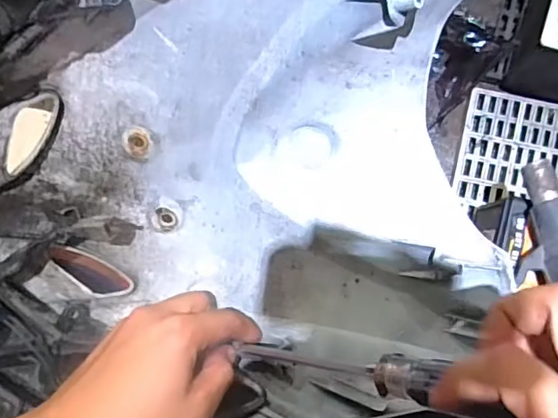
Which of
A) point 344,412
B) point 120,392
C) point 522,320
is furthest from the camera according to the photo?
point 344,412

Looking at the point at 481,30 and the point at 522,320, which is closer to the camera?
the point at 522,320

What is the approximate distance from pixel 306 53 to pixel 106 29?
0.137 m

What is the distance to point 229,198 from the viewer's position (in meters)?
0.420

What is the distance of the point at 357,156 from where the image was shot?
0.389m

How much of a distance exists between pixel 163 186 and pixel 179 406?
18.0 cm

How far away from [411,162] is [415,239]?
56mm

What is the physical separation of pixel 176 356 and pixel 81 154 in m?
0.194

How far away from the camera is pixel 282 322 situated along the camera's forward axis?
1.357ft

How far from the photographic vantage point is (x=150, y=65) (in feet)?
1.277

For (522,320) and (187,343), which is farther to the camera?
(187,343)

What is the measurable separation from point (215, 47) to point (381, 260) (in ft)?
0.615

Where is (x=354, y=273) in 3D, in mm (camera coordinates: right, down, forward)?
(58, 49, 390)

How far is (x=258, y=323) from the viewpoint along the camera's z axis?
0.421 meters

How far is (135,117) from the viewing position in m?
0.413

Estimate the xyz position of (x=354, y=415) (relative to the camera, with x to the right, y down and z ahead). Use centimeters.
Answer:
(5.3, 14.2, 35.2)

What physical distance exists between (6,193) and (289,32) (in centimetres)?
26.6

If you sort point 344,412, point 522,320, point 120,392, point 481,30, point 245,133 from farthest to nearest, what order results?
point 481,30, point 245,133, point 344,412, point 120,392, point 522,320

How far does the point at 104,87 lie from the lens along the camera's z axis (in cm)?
40.5

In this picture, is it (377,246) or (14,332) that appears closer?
(377,246)

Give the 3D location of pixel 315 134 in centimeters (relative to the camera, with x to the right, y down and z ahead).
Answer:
(2.9, -5.6, 39.6)

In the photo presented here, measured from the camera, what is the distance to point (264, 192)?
0.404 m

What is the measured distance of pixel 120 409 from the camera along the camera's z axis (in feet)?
1.008
